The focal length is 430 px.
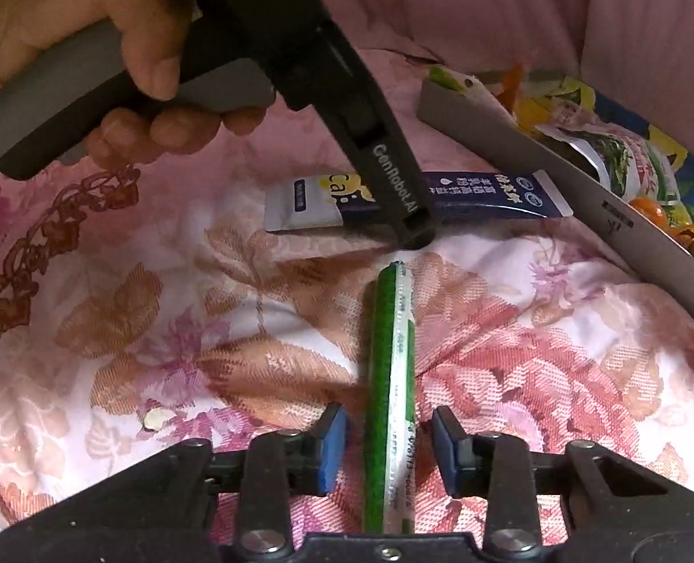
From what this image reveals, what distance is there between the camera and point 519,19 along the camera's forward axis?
412 millimetres

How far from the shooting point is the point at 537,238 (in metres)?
0.235

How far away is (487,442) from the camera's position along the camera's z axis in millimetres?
95

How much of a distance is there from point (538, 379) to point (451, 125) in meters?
0.211

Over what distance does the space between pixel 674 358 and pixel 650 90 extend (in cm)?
40.3

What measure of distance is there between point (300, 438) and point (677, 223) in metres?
0.318

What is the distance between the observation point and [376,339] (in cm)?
16.9

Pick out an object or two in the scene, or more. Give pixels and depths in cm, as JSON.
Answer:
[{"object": "thin green stick pack", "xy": [391, 395], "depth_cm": 14.9}, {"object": "tray", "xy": [613, 218], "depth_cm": 22.6}]

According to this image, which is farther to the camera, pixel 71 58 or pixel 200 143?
pixel 200 143

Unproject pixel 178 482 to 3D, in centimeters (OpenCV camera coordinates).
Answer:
(-3.3, 3.8, 7.1)

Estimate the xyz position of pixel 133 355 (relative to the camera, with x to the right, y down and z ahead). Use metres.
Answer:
(-0.089, 0.029, 0.160)

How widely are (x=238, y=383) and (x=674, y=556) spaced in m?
0.150

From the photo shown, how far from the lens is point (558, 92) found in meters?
0.429

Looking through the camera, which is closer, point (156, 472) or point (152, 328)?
point (156, 472)

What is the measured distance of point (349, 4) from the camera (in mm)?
448

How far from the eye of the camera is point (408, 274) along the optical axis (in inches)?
7.55

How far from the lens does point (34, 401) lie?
13.8 centimetres

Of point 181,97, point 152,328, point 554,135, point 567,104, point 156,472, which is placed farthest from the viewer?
point 567,104
